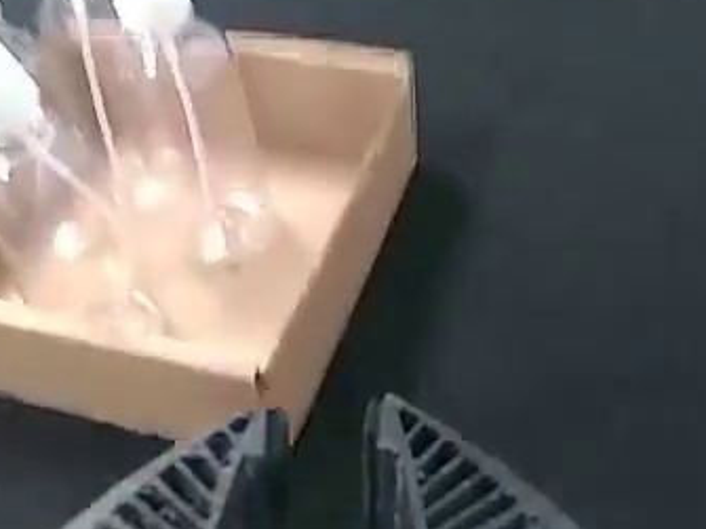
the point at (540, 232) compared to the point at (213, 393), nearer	point at (213, 393)
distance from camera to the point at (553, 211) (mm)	340
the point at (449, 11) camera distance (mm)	416
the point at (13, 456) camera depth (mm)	305
